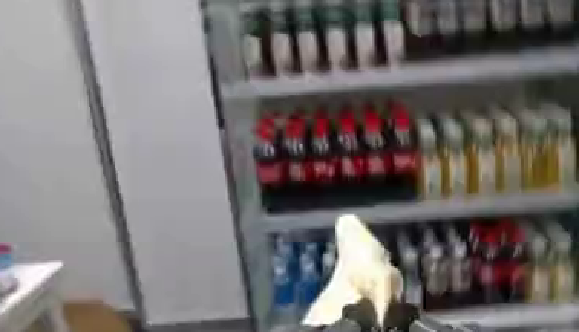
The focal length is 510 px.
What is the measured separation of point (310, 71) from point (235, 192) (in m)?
0.36

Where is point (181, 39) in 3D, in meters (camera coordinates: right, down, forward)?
(-0.382, -0.456, 1.904)

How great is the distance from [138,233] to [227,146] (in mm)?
1007

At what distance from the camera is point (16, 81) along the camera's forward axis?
2021mm

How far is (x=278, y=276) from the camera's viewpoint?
1413 mm

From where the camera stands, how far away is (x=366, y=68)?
1.30 m

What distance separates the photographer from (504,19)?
124.2 centimetres

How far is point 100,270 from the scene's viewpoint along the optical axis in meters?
2.15

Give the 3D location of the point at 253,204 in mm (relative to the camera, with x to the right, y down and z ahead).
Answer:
(-92, 105, 1380)

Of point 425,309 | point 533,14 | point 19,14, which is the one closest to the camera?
point 533,14

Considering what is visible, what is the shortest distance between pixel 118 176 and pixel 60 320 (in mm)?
1024

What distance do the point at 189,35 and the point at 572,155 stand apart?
1347mm

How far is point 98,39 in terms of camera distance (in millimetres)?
1941

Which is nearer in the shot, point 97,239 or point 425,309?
point 425,309

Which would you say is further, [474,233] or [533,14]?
[474,233]

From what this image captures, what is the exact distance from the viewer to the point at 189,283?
212.5 centimetres

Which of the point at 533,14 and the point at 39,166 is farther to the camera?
the point at 39,166

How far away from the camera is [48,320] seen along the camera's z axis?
1.04 metres

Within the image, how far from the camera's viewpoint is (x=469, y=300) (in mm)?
1367

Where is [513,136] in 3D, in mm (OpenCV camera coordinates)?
(593, -77, 1279)

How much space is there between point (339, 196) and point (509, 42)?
1.982ft

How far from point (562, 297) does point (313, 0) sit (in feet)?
3.48

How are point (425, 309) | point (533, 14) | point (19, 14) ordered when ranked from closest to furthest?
1. point (533, 14)
2. point (425, 309)
3. point (19, 14)
